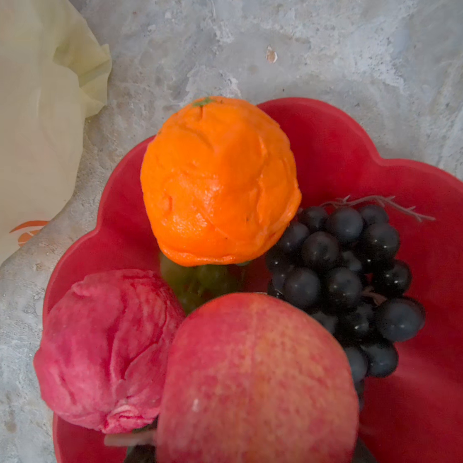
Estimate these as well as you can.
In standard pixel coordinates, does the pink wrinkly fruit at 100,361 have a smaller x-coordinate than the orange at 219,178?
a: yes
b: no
a
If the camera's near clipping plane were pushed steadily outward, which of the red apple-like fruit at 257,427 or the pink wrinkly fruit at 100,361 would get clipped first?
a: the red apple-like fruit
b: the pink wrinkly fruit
a
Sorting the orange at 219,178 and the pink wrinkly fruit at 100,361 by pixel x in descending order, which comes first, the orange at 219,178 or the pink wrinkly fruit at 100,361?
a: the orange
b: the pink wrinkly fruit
a
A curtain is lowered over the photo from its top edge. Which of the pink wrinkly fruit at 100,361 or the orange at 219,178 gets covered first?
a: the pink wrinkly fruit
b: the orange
b
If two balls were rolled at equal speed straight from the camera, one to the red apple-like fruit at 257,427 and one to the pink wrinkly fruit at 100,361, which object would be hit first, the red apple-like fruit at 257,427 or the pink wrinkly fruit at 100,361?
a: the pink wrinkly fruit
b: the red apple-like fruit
b
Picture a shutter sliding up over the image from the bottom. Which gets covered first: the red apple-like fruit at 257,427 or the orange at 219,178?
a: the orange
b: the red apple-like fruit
b
